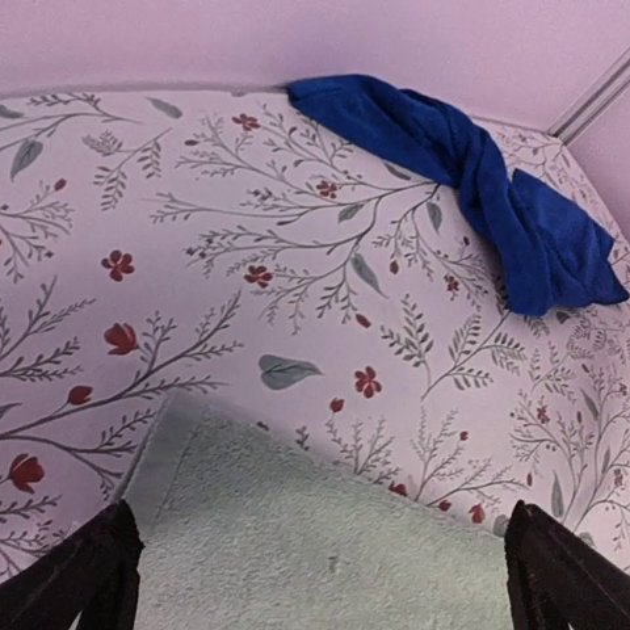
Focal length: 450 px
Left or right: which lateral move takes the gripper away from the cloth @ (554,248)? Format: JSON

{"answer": "left"}

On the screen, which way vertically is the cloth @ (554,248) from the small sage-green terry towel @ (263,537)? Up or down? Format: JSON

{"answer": "up"}

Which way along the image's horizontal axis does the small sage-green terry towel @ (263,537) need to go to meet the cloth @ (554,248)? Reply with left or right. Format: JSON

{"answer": "right"}

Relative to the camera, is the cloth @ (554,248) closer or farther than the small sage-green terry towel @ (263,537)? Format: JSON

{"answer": "farther"}

